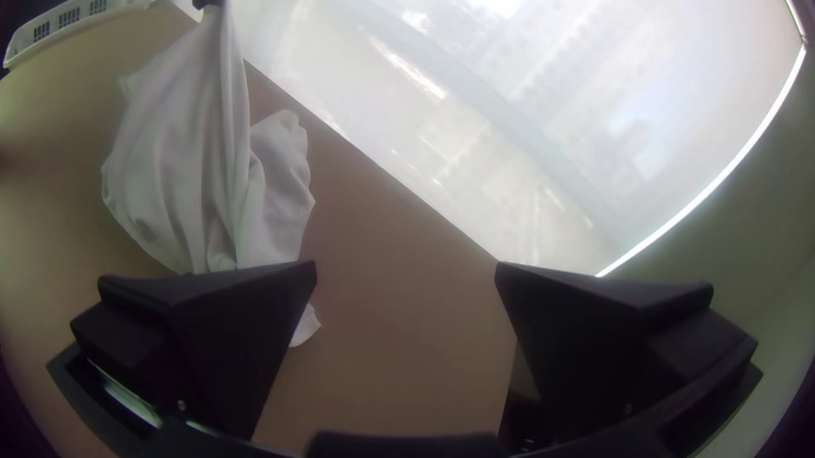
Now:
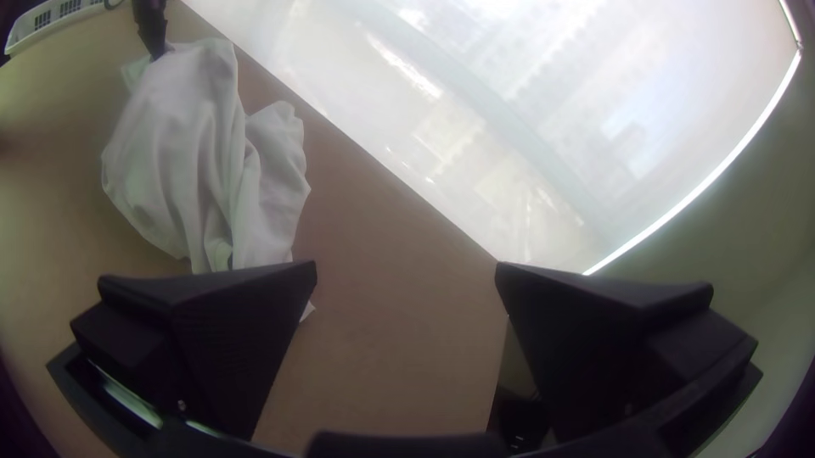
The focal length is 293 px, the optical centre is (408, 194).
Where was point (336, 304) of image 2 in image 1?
[343, 313]
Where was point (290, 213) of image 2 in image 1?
[295, 227]
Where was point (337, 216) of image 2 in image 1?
[342, 225]
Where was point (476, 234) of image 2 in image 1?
[484, 236]
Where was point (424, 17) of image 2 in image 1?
[427, 19]
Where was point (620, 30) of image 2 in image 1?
[625, 27]
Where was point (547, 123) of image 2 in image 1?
[553, 123]
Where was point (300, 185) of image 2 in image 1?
[304, 198]
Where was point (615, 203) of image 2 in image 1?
[623, 203]
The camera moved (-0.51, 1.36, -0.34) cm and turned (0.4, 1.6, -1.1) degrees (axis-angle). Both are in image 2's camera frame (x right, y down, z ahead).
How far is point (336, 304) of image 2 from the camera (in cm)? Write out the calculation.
Match in image 1: (343, 313)
Lens distortion: too large to triangulate
Estimated depth ≈ 33.9 cm
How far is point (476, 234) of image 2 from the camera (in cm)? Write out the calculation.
Match in image 1: (484, 236)
Lens distortion: small
Without the rotation = (484, 236) rotated by (-0.4, -1.6, 1.1) degrees = (475, 239)
Disparity in y = 239 − 234 = 5 px, too small to triangulate
Estimated depth ≈ 83.0 cm
